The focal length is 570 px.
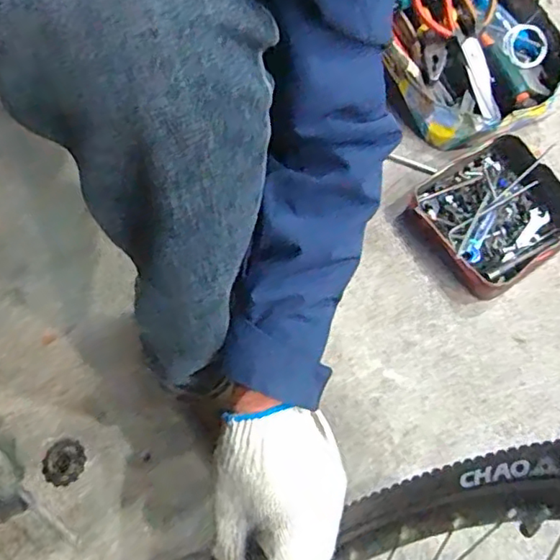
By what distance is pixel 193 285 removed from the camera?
1.158 feet

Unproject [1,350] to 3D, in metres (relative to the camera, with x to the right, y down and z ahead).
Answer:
(-0.320, 0.079, 0.684)

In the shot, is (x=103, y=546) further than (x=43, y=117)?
Yes

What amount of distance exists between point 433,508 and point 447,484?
0.022 metres

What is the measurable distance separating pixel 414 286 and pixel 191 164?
45.4 centimetres

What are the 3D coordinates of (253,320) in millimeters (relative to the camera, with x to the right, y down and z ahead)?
(-18, 29, 418)

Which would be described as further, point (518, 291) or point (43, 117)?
point (518, 291)

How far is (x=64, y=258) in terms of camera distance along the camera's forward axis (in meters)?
0.716

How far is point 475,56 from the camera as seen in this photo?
0.714 metres

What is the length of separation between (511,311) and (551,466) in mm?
278

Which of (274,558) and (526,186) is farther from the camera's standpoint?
(526,186)

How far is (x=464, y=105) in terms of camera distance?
0.720m

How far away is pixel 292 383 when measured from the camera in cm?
41.2

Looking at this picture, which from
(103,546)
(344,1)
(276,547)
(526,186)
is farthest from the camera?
(526,186)

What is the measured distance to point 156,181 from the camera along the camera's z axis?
275mm

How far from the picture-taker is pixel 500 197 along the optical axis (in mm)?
676

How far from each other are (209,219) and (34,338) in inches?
17.96

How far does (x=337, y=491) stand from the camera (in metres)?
0.430

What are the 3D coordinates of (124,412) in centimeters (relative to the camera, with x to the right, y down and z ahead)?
(-17.1, 14.6, 65.7)

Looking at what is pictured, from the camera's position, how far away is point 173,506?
0.622 meters

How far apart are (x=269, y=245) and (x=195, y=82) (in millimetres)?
180

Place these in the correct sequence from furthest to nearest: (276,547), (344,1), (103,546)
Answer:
1. (103,546)
2. (276,547)
3. (344,1)

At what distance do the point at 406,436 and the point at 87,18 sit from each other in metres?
0.537
